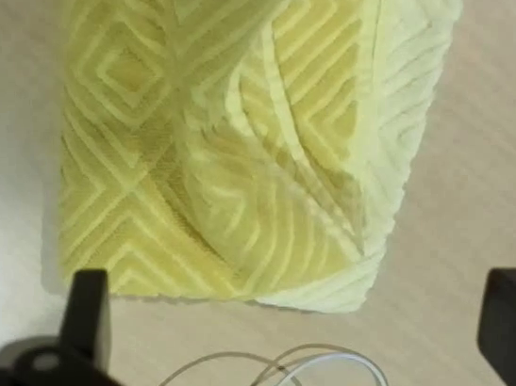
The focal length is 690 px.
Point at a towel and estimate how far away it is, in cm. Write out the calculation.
Position in the image: (192, 155)
Edge pixels: (65, 97), (430, 101)
Apparent size = √((430 − 65)² + (101 − 97)²) = 365 px
Real size ≈ 19.0 cm
Distance = focal length × real size / apparent size = 690 × 19.0 / 365 = 35.9 cm
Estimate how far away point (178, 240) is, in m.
0.375
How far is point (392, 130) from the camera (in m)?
0.364
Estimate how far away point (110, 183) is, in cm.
36.2
